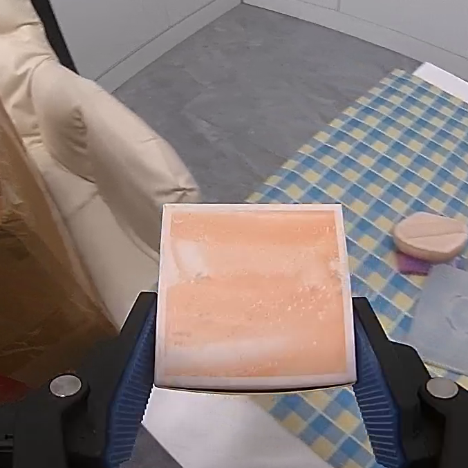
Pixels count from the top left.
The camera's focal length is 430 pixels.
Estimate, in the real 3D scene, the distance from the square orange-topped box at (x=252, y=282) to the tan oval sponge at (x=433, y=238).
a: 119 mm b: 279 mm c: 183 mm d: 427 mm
b
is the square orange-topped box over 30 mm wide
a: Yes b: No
a
